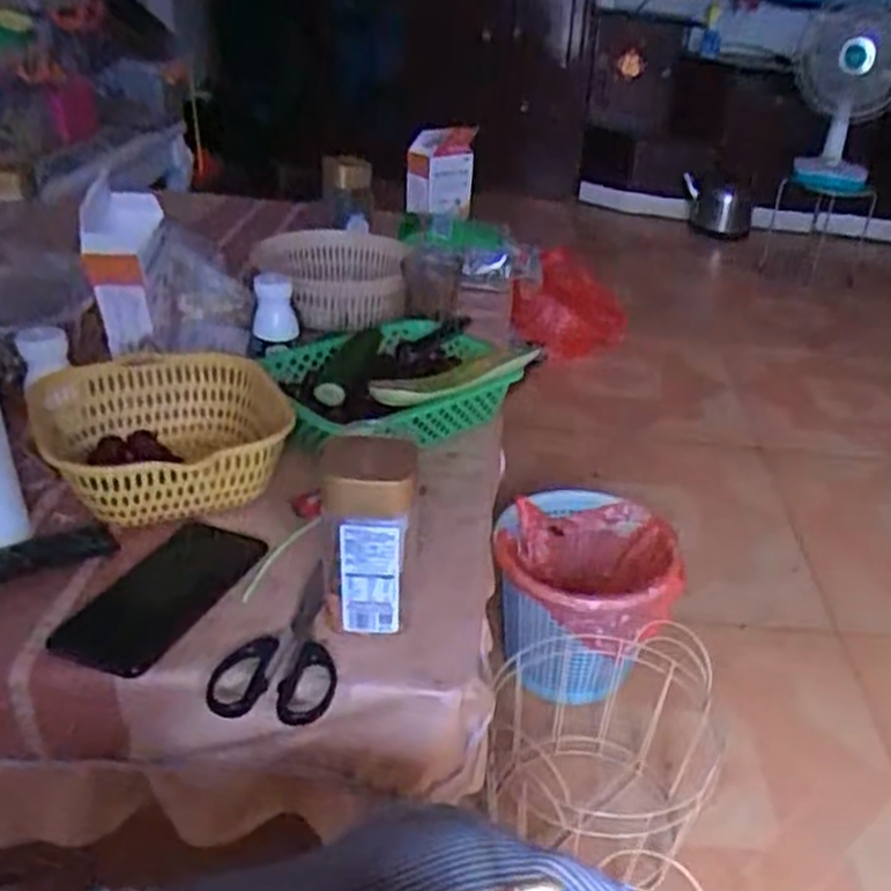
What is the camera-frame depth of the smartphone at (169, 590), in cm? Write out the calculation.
Edges: (82, 665), (244, 533)
True size across the line of sight: about 16.0 cm
Size in the image = sqrt((244 - 82)^2 + (665 - 533)^2) = 209 px
Focal length: about 860 px
Distance from the camera = focal length * true size / size in the image = 860 * 16.0 / 209 = 65.8 cm
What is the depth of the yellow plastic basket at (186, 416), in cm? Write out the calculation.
Edges: (40, 457), (295, 414)
True size across the line of sight: about 23.2 cm
Size in the image = sqrt((295 - 40)^2 + (457 - 414)^2) = 259 px
Distance from the camera = focal length * true size / size in the image = 860 * 23.2 / 259 = 77.0 cm
